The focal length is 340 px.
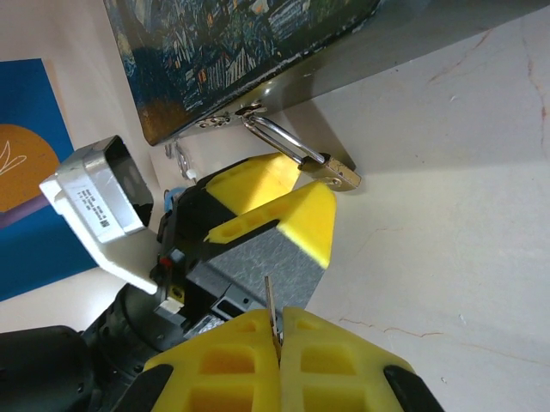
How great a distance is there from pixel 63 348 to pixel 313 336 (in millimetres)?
154

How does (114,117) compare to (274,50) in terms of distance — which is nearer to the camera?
(274,50)

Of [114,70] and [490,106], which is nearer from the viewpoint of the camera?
[490,106]

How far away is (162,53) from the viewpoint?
0.17m

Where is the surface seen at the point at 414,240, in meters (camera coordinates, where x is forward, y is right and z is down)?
(0.181, 0.076, 0.019)

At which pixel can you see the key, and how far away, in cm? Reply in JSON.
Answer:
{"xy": [271, 314], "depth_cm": 8.5}

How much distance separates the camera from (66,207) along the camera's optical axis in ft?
0.50

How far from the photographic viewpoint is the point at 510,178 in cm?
13.1

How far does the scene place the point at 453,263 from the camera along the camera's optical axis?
0.17 metres

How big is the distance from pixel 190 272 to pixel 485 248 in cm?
13.1

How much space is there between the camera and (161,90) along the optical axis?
7.56 inches

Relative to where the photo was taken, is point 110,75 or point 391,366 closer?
point 391,366

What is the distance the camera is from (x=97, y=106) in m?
0.68

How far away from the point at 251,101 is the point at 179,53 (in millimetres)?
44

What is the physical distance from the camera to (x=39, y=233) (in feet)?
2.09

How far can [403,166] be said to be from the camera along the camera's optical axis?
172 millimetres

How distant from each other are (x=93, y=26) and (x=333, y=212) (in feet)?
2.42

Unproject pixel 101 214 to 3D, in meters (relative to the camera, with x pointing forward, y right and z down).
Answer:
(0.157, -0.080, 0.004)
